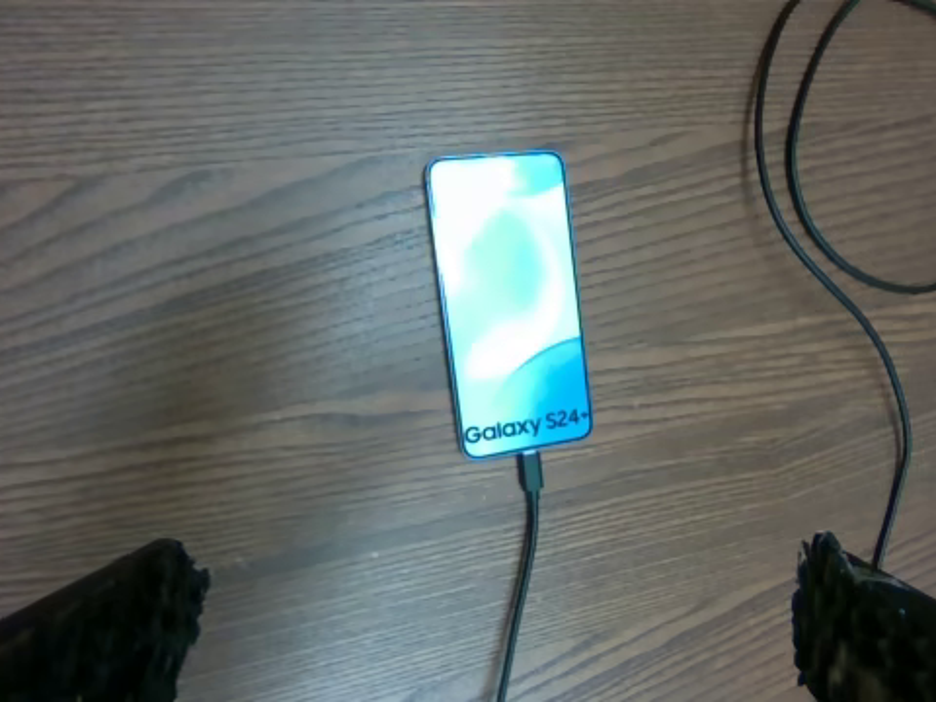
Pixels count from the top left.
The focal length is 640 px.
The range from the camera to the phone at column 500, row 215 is 33 centimeters.
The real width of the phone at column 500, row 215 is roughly 7 centimeters.
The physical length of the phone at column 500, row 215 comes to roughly 16 centimeters.
